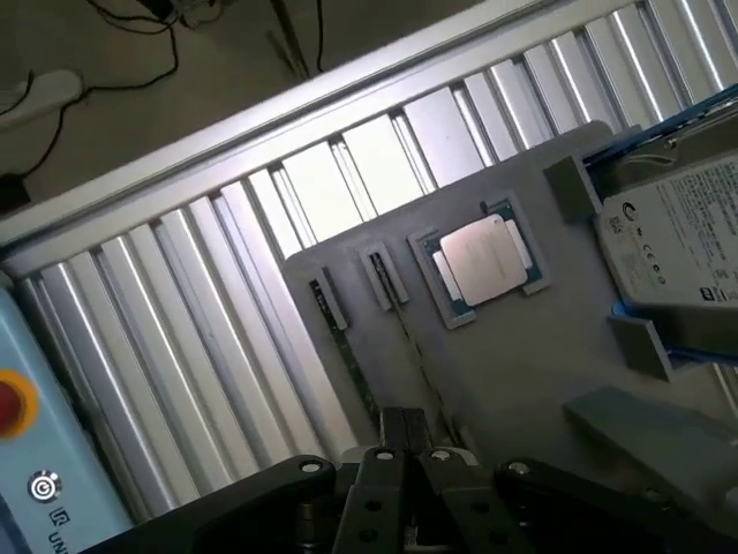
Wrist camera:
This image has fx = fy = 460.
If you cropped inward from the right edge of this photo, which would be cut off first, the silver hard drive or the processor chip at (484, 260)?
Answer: the silver hard drive
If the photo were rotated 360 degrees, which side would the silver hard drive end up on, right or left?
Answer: right
